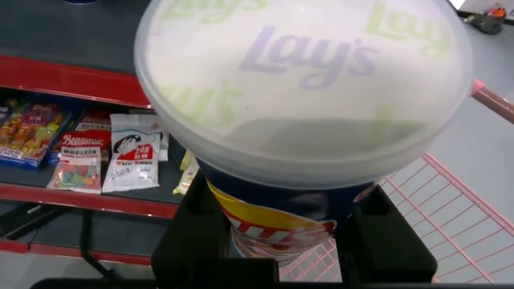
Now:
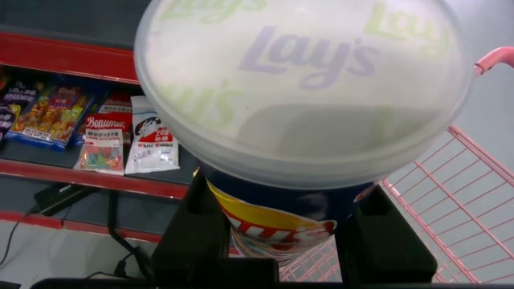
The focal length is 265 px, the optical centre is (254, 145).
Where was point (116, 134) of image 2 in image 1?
[94, 152]
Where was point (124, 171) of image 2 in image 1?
[102, 189]
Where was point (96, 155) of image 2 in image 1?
[72, 173]
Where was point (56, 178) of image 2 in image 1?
[26, 198]
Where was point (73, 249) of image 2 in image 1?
[40, 275]
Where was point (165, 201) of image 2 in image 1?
[143, 219]
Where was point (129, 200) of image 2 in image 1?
[104, 220]
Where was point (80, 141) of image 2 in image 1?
[55, 159]
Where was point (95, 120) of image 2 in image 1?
[71, 137]
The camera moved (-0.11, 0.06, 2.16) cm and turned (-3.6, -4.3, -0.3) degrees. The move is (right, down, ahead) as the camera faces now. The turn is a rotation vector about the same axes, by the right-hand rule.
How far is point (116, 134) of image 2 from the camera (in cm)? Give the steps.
In image 1: (94, 152)
Lens distortion: small
Without the rotation = (94, 152) rotated by (3.6, 4.3, 0.3) degrees = (120, 135)
Disparity in x = 120 - 116 = 4 px, too small to triangulate
Estimated depth ≈ 69.4 cm
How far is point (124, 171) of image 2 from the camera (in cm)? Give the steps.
In image 1: (102, 189)
Lens distortion: small
Without the rotation = (102, 189) rotated by (3.6, 4.3, 0.3) degrees = (128, 170)
Disparity in x = 128 - 124 = 4 px, too small to triangulate
Estimated depth ≈ 68.4 cm
